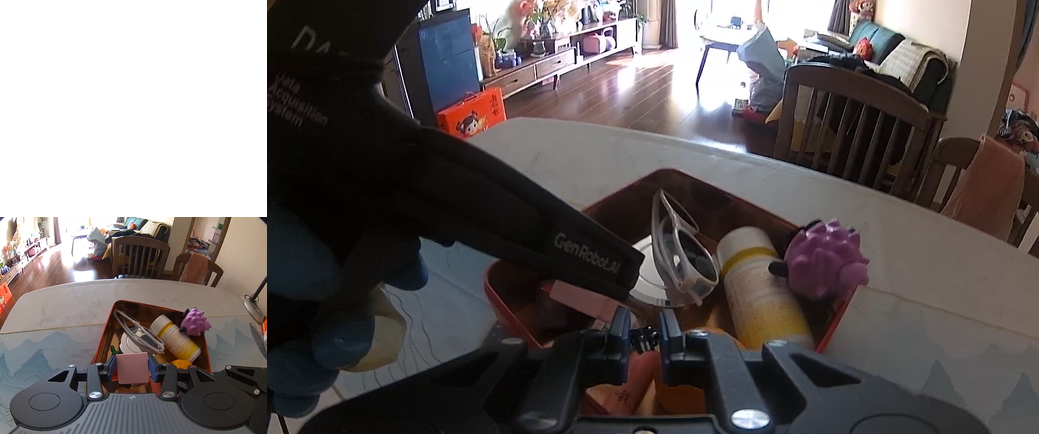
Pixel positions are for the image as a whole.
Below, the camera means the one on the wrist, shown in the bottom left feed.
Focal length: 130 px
Operator: Nearer to camera: the table @ (x=58, y=310), or the bottle @ (x=176, y=336)?
Robot: The bottle
Operator: Determine the physical width of the bottle @ (x=176, y=336).
Robot: 3.9cm
Operator: Can you tell how far the blue mountain-print mat @ (x=41, y=350) is from the camera?
Robot: 21.2cm
Operator: Find which of the pink card @ (x=132, y=369) and the red tin @ (x=206, y=356) lies farther from the camera.
Robot: The red tin
